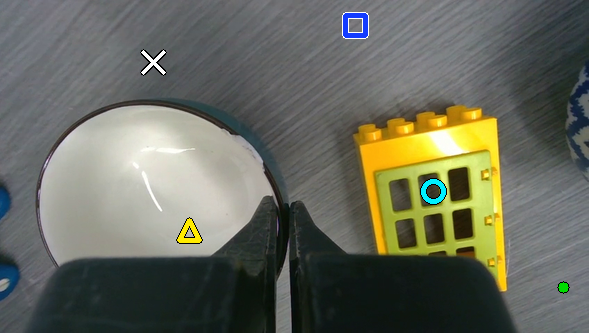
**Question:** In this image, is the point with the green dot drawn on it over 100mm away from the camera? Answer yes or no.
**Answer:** Yes

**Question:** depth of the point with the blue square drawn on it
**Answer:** Roughly 161mm from the viewpoint.

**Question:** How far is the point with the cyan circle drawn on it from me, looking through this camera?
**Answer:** Somewhere near 157mm.

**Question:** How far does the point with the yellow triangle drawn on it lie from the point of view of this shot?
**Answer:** Maybe 172mm.

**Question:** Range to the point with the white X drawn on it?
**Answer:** The depth is 176mm.

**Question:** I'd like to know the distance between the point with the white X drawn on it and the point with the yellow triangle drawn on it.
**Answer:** Estimated: 101mm.

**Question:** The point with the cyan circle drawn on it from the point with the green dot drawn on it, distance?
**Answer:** 126mm or so.

